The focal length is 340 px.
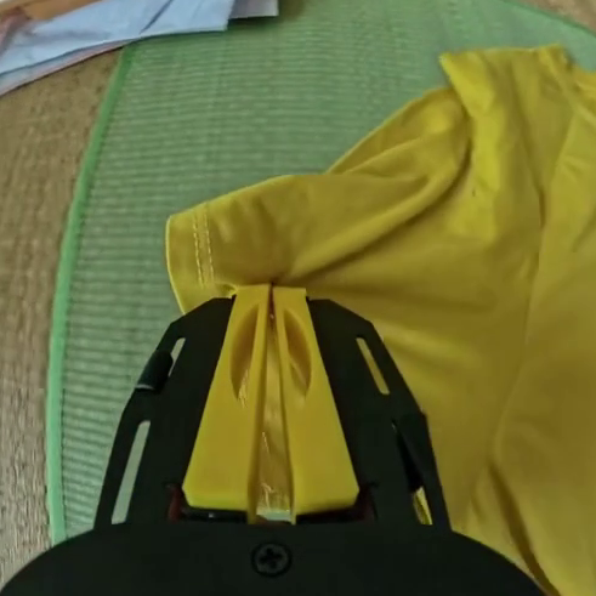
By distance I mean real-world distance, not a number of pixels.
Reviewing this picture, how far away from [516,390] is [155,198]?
9.22 inches

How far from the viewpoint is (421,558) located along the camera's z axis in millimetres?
46

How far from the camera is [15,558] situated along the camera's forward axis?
13.8 cm

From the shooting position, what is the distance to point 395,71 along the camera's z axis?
0.658ft

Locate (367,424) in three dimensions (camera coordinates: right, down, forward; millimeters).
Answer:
(16, 29, 76)

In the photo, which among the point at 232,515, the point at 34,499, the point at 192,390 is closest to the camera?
the point at 232,515

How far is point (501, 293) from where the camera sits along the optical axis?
17.9 cm

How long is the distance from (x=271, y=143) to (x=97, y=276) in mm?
126

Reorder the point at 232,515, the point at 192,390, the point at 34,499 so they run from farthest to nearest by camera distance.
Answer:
the point at 34,499 → the point at 192,390 → the point at 232,515

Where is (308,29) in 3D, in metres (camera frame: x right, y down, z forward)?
(0.012, -0.195, 0.205)

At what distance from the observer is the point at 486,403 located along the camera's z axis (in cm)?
16.7

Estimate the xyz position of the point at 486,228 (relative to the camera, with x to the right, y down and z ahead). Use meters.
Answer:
(0.109, -0.040, 0.180)

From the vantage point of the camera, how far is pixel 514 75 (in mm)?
200

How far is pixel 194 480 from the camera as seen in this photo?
0.200 ft

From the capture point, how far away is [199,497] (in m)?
0.059

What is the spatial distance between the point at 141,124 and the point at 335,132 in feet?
0.407

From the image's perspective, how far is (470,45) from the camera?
0.209 m

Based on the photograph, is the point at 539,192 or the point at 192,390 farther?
the point at 539,192

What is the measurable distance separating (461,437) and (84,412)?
20.6 cm

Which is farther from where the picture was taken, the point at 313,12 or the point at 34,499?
the point at 313,12

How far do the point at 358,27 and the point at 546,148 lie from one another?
16.0 centimetres

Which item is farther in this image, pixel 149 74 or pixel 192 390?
pixel 149 74

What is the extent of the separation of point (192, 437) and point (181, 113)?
0.654 feet
